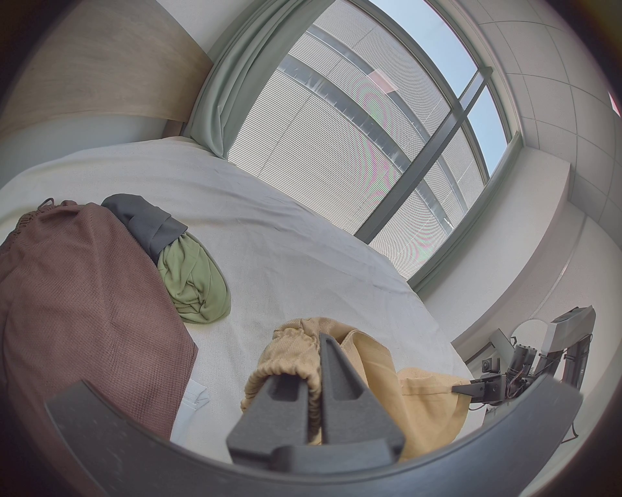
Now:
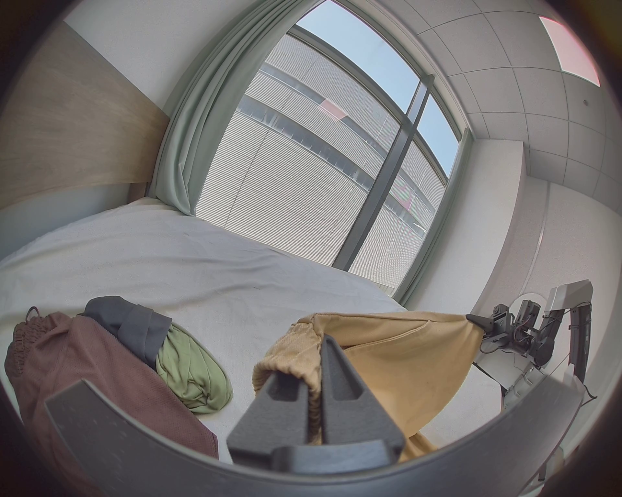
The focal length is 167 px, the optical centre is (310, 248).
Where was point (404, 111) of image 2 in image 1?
[457, 95]
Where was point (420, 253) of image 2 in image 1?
[442, 249]
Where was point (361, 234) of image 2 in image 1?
[388, 212]
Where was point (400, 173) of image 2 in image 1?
[440, 162]
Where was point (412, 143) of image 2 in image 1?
[459, 131]
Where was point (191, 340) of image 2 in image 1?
[201, 247]
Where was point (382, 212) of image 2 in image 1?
[412, 198]
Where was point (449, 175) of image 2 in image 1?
[491, 175]
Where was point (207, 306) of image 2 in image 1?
[225, 230]
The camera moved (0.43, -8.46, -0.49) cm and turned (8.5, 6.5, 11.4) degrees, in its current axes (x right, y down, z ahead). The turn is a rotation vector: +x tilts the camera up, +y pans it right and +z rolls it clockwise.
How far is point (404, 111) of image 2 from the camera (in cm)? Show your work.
In image 1: (457, 95)
Lens distortion: too large to triangulate
Depth by eye ≈ 132.6 cm
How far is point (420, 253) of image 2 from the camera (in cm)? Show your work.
In image 1: (442, 249)
Lens distortion: too large to triangulate
Depth by eye ≈ 175.6 cm
